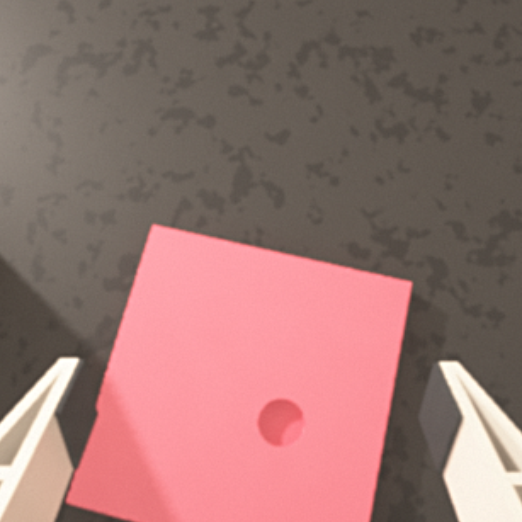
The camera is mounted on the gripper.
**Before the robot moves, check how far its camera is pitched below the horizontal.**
About 72°

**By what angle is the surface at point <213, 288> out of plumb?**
About 90°

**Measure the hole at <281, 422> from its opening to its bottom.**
About 0.5 centimetres

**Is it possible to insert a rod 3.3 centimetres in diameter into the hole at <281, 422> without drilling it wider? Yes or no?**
No

